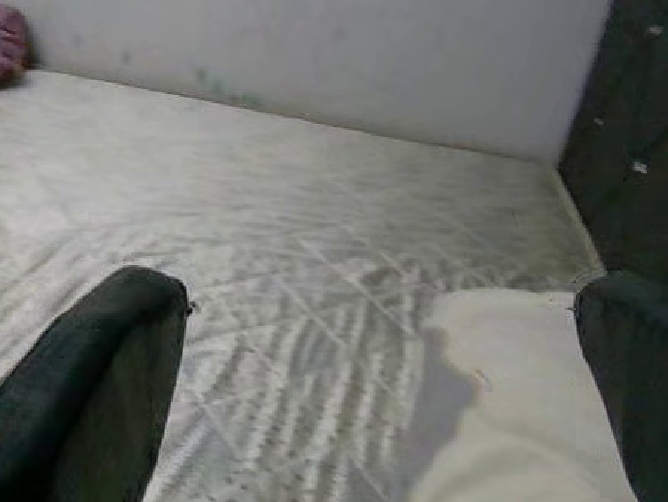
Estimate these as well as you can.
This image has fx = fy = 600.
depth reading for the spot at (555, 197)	119.9 centimeters
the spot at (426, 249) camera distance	95.3 centimeters
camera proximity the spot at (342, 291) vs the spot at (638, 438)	the spot at (638, 438)
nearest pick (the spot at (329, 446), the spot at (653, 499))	the spot at (653, 499)
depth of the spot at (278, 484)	54.7 centimeters
